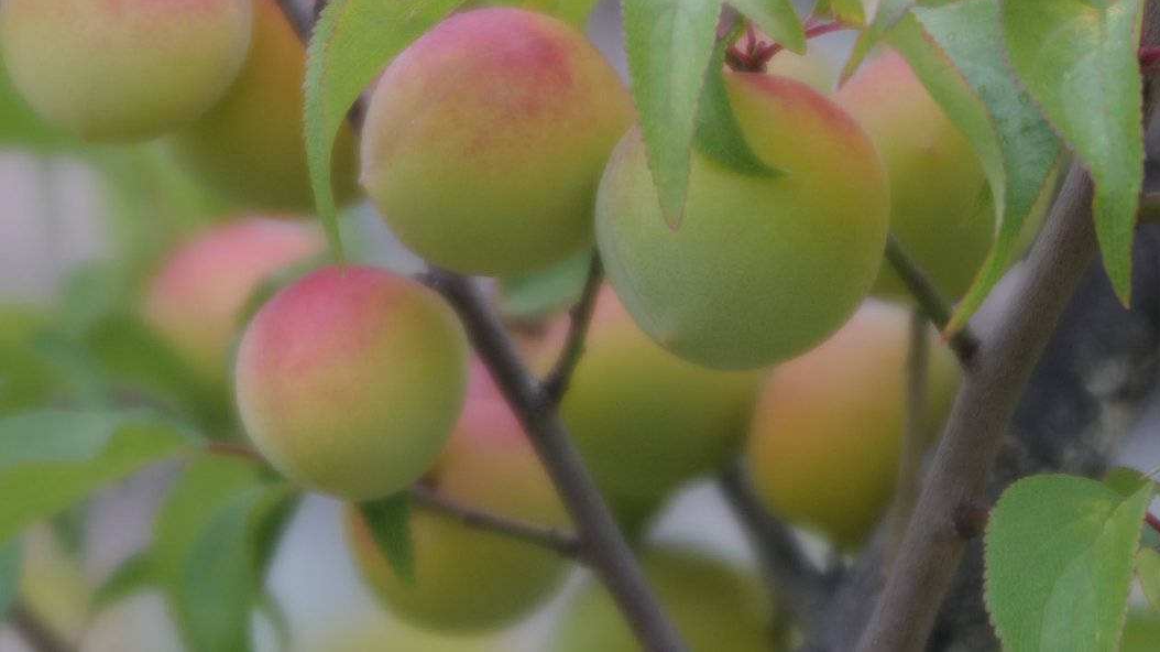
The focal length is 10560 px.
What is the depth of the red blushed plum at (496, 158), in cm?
142.8
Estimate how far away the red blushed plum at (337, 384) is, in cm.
145.4
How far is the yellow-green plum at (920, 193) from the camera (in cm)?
146.0
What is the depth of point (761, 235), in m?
1.410
